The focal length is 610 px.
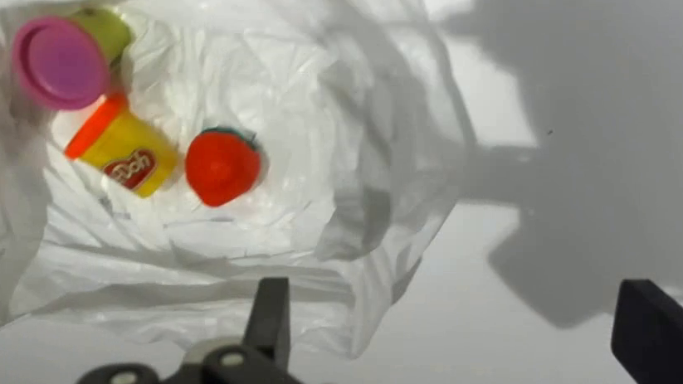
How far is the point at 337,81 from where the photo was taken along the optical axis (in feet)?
1.067

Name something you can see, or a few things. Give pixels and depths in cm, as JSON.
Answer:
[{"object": "orange-lidded tub", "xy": [124, 151], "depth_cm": 37.2}, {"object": "magenta-lidded tub", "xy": [66, 61], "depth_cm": 33.4}, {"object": "red strawberry", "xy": [222, 168], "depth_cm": 37.2}]

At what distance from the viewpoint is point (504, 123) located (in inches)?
14.83

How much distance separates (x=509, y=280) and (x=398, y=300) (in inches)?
3.22

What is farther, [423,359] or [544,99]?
[423,359]

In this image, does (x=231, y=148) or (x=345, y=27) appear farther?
(x=231, y=148)

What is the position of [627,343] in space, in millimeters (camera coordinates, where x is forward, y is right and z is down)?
(153, 72, 38)

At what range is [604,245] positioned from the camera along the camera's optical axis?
0.409 metres

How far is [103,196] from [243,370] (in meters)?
0.344

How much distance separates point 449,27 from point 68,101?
0.220 m

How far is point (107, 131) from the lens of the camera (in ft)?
1.193

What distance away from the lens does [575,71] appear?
356 mm

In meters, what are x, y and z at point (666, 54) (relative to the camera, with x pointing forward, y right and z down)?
(0.346, 0.183, -0.077)

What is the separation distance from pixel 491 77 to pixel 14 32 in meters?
0.271

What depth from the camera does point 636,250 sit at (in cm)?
40.8

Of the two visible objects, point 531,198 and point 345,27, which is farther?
point 531,198

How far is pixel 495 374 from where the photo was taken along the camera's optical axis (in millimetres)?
477

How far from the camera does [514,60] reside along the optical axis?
35.7 centimetres
